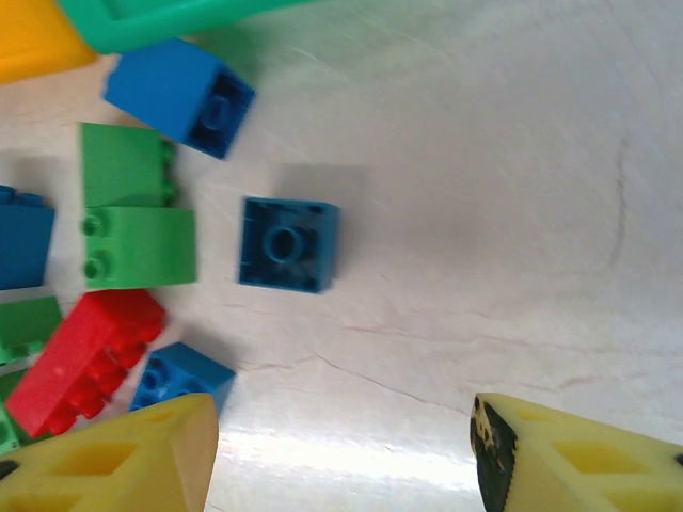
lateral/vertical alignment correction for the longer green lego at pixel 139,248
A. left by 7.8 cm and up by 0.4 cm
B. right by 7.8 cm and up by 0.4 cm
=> A
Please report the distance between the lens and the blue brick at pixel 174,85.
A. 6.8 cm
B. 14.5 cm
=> B
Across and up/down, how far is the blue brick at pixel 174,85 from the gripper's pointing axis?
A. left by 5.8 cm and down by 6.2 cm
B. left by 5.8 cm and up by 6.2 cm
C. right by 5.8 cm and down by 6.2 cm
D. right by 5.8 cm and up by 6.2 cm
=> B
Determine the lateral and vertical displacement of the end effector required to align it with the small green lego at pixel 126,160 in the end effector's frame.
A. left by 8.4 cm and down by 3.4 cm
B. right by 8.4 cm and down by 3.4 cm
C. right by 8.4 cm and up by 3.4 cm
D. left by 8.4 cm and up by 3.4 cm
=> D
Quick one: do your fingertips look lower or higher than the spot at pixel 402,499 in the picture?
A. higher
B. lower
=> A
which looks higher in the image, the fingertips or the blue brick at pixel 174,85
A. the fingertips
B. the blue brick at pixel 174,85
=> B
